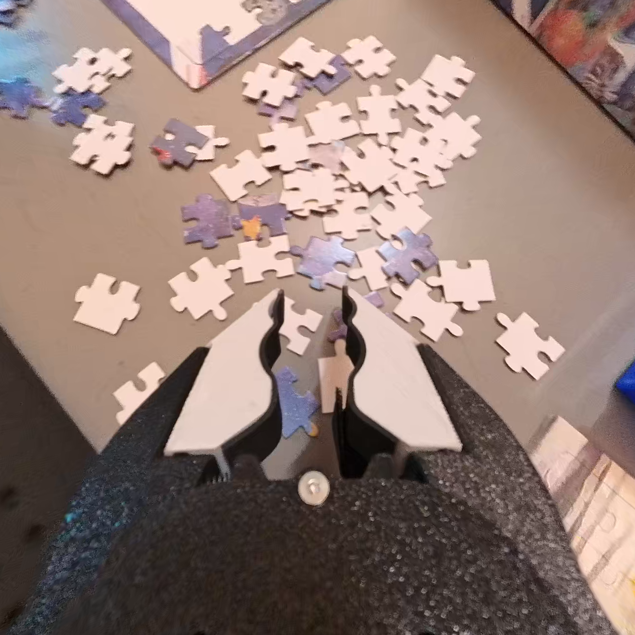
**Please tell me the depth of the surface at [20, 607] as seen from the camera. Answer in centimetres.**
about 11.6 centimetres

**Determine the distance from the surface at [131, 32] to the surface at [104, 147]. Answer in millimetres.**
about 104 millimetres

